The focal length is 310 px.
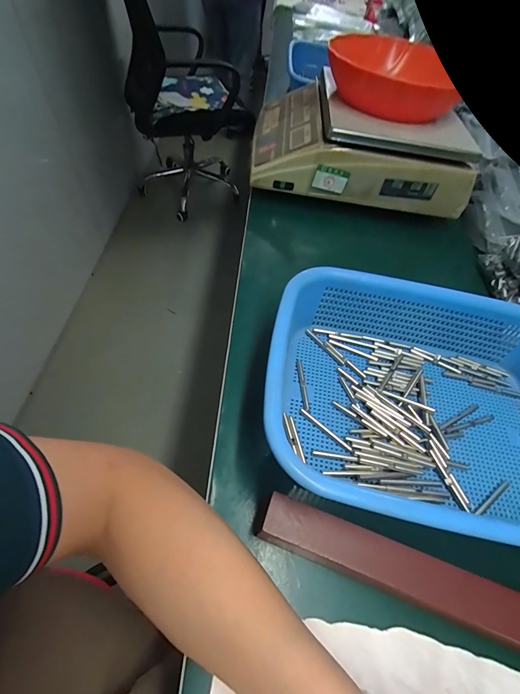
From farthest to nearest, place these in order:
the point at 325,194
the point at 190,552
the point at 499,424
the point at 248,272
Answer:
1. the point at 325,194
2. the point at 248,272
3. the point at 499,424
4. the point at 190,552

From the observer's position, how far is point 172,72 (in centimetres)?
137.5

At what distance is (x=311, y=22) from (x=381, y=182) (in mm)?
1053

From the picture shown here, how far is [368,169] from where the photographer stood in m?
0.432

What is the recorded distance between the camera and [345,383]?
30.9 cm

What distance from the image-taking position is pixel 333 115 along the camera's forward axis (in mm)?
419

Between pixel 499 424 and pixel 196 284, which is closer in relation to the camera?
pixel 499 424

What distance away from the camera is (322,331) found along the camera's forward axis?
13.46 inches

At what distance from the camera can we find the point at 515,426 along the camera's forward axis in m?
0.305

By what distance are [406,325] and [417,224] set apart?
0.264 m

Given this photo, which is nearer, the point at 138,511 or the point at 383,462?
the point at 138,511

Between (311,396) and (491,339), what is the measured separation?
7.80 inches

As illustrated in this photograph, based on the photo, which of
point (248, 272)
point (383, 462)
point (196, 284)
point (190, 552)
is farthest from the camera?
point (196, 284)

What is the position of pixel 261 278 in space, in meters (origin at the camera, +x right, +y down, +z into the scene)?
(0.002, -0.086, 0.396)

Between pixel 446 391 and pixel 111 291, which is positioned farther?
pixel 111 291

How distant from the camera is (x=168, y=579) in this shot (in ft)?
0.564

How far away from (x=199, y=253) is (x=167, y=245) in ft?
0.553

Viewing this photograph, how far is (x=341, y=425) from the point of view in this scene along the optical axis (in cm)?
28.5

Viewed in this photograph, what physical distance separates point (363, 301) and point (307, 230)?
25.6cm

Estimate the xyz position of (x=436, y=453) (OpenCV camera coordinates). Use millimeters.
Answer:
(152, 91, 271)

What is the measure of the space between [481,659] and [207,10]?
2524 millimetres

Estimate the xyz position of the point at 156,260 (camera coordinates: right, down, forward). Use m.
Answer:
(-0.507, -0.423, 1.509)

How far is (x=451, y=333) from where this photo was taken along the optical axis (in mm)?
330
